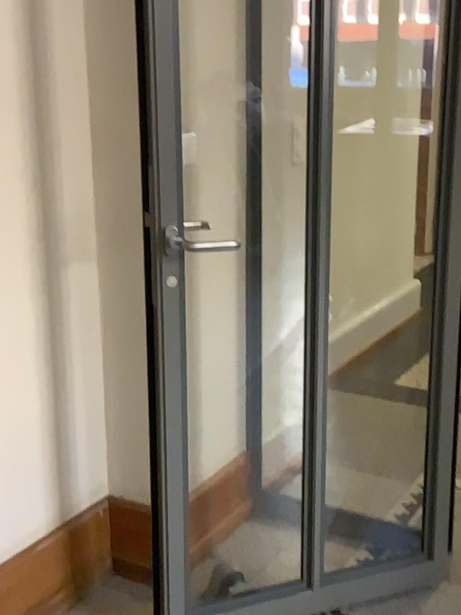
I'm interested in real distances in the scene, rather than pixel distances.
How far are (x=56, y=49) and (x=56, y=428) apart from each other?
3.17ft

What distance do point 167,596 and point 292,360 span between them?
2.70 ft

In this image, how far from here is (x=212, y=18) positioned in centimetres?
267

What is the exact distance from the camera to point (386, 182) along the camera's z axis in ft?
14.9

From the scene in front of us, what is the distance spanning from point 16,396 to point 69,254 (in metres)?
0.39

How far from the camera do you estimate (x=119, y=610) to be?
8.32ft

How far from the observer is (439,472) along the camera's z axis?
257cm

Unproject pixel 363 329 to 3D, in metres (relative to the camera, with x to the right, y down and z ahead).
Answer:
(0.64, 0.11, 4.52)

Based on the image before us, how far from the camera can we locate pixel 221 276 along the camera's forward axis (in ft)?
9.42

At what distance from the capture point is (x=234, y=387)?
9.66 ft

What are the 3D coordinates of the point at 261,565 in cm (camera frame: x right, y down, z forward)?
(9, 71, 262)

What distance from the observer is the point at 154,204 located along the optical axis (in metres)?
2.10

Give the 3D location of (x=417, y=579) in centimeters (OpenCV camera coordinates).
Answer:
(51, 74, 257)

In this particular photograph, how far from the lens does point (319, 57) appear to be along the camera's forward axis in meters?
2.16

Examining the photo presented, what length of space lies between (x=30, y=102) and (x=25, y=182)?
191mm

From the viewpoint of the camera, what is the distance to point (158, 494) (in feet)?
7.49
